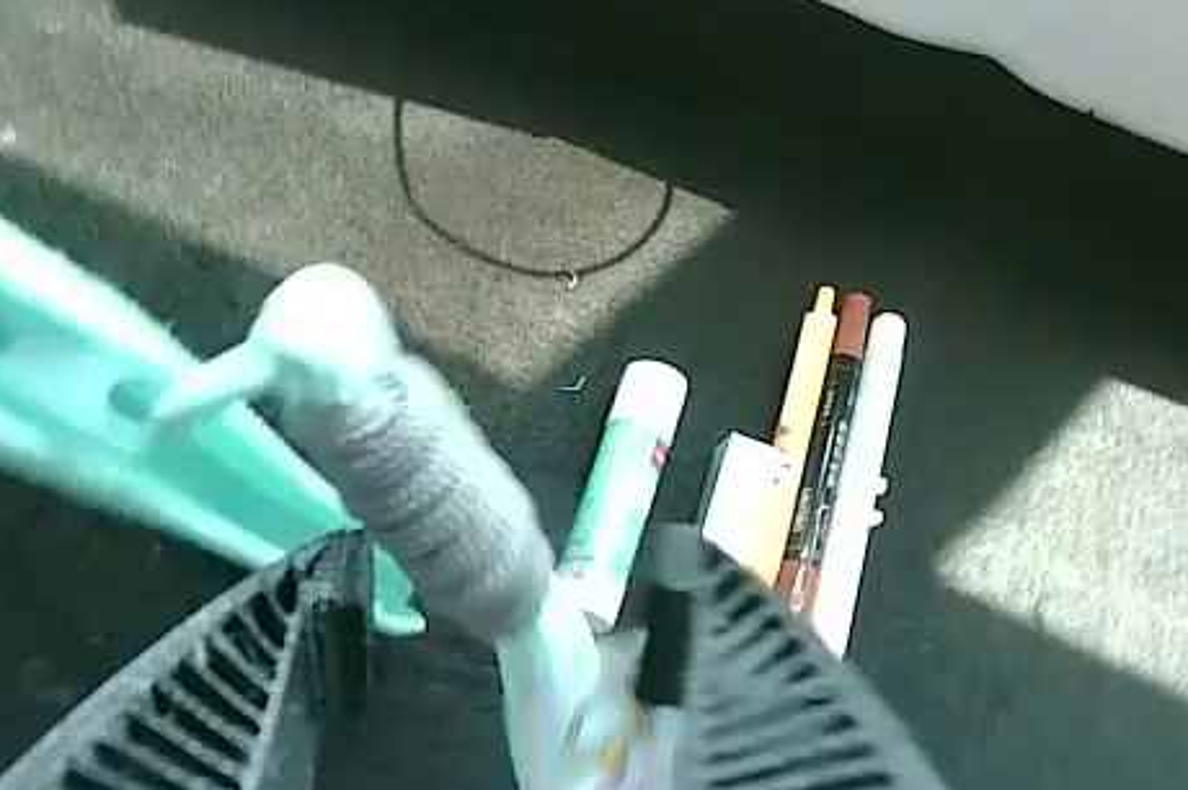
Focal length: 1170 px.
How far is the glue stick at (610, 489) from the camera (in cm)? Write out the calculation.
Physical span ≈ 2.0 cm
Edge pixels: (586, 482), (650, 502)
Span in the image = √((650 - 586)² + (502 - 482)²) = 67 px
Depth = focal length × physical span / span in the image = 1170 × 2.0 / 67 = 34.9 cm
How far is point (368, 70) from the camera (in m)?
0.437
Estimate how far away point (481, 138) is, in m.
0.428
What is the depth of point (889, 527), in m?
0.371
